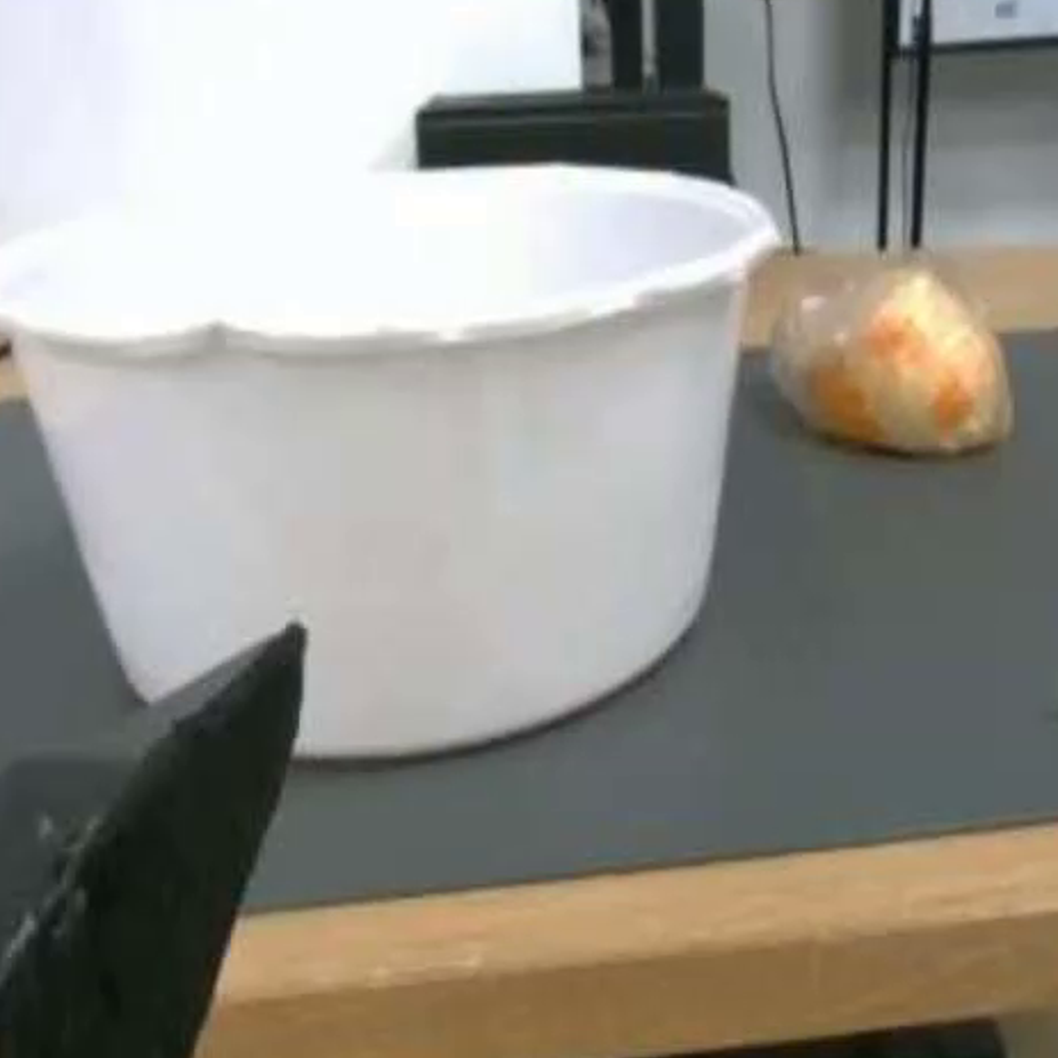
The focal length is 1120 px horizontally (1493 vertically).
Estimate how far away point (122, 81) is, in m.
0.786
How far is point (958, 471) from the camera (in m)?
0.473
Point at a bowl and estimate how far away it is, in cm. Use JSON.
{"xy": [396, 435], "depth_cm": 26.8}
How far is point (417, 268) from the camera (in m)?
0.450
